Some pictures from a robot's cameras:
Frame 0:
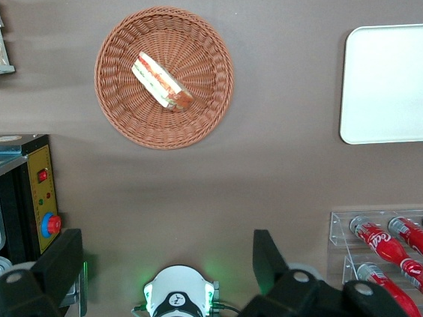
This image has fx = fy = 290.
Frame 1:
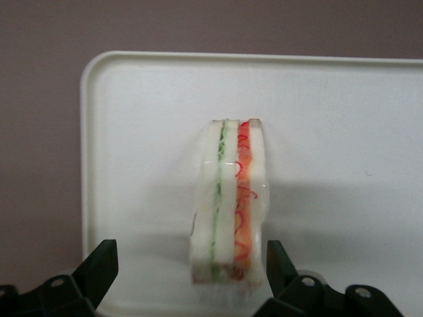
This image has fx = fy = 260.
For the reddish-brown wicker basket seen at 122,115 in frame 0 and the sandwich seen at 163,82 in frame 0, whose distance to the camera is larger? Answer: the reddish-brown wicker basket
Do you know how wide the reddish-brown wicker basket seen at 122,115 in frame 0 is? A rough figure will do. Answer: 29 cm
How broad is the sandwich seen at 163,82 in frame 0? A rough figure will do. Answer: 5 cm
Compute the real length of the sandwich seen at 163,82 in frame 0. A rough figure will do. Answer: 15 cm
